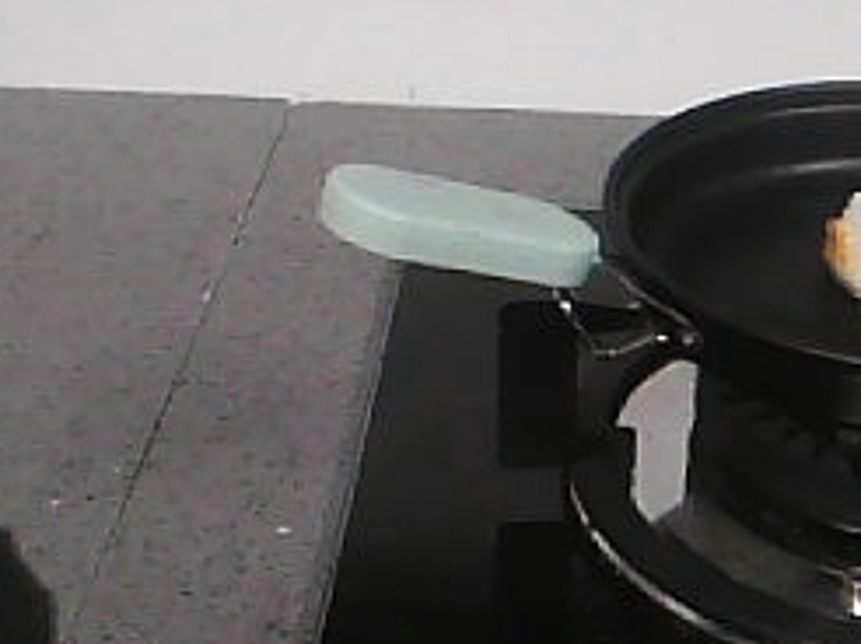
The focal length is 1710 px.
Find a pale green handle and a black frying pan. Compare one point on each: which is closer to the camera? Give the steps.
Pale green handle: at (390, 211), depth ≈ 36.2 cm
Black frying pan: at (726, 194), depth ≈ 49.2 cm
Compare the depths: 36.2 < 49.2
Closer to the camera: pale green handle
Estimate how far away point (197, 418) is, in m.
0.50
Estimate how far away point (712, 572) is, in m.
0.42
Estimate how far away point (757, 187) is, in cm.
50.0
